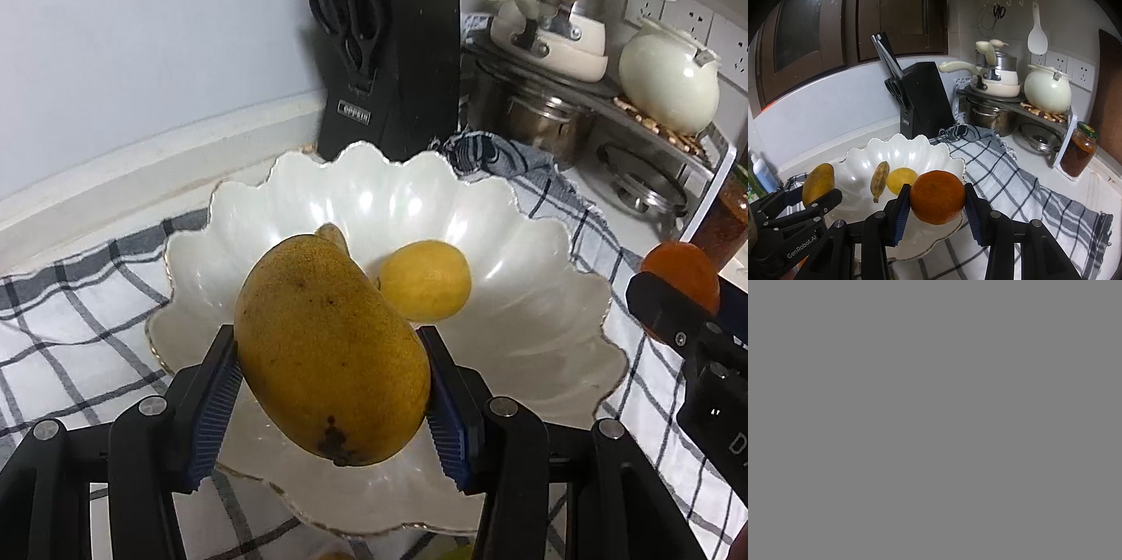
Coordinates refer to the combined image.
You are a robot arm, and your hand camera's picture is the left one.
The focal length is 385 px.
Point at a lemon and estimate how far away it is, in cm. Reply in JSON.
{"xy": [426, 280], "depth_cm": 23.2}
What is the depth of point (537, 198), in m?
0.40
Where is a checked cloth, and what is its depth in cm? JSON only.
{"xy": [39, 324], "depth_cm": 23.1}
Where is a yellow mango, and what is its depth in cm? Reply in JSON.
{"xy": [329, 349], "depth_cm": 9.1}
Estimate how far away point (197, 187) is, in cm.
37.7
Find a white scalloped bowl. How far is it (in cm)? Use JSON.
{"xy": [538, 330], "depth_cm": 24.1}
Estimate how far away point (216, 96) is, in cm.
35.4
